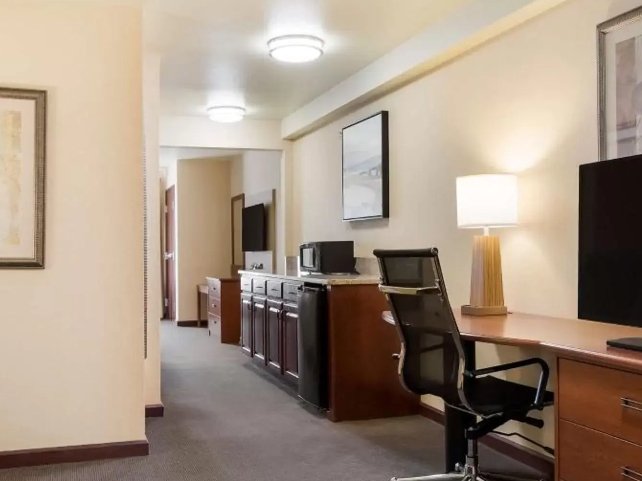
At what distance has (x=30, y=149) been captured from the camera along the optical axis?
3499mm

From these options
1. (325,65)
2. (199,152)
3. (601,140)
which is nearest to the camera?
(601,140)

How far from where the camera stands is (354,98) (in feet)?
17.6

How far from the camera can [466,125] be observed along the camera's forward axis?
13.8 ft

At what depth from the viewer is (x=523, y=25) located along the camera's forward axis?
369 cm

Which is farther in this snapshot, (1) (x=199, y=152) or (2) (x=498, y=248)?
(1) (x=199, y=152)

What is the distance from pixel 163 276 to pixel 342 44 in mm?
7711

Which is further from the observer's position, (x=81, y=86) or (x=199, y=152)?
(x=199, y=152)

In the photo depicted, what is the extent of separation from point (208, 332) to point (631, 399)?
7830 millimetres

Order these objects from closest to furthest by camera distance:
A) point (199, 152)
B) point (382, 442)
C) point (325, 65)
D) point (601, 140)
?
point (601, 140) → point (382, 442) → point (325, 65) → point (199, 152)

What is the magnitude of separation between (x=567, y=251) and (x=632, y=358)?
4.26 feet

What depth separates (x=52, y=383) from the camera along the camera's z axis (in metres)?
3.54

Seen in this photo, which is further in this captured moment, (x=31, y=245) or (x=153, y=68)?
(x=153, y=68)

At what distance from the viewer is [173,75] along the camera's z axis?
17.3 feet

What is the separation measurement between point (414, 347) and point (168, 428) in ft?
6.50

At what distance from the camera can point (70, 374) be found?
3.57 meters

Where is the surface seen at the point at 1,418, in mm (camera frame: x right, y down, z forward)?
(-1641, 911, 3447)

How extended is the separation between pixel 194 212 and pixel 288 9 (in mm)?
6616

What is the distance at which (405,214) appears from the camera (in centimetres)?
496

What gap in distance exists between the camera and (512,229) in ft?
12.5

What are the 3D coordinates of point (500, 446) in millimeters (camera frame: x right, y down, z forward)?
(961, 1118, 3797)

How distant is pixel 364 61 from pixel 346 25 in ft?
2.83

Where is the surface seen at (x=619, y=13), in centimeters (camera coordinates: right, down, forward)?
(126, -96, 306)
